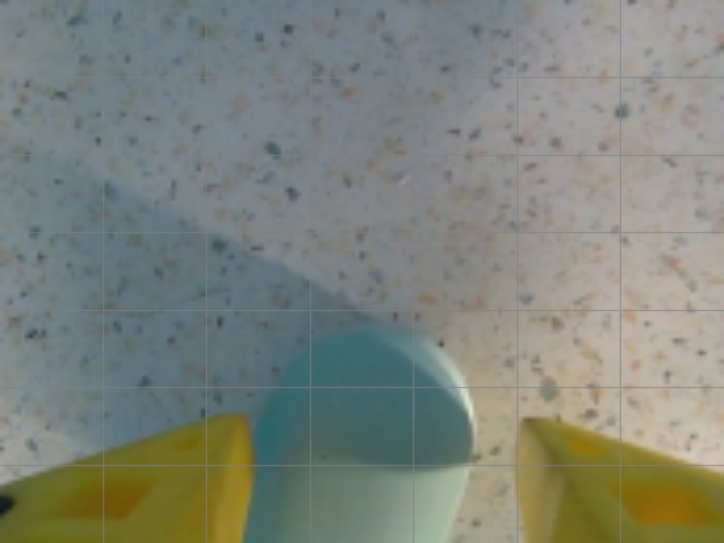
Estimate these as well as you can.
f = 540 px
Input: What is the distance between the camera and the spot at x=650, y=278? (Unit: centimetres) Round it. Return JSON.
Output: {"value_cm": 11}
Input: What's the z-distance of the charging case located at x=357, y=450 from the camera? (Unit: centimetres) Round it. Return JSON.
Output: {"value_cm": 10}
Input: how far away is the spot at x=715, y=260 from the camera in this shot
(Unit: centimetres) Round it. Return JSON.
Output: {"value_cm": 11}
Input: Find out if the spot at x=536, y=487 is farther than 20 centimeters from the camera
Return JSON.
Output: {"value": false}
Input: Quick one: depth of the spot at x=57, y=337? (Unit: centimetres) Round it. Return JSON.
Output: {"value_cm": 14}
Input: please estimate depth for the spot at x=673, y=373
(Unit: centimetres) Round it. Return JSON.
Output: {"value_cm": 11}
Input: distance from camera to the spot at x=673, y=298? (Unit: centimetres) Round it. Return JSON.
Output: {"value_cm": 11}
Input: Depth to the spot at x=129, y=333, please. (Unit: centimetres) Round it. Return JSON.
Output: {"value_cm": 14}
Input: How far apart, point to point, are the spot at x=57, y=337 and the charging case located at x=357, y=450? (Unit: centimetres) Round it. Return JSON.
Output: {"value_cm": 9}
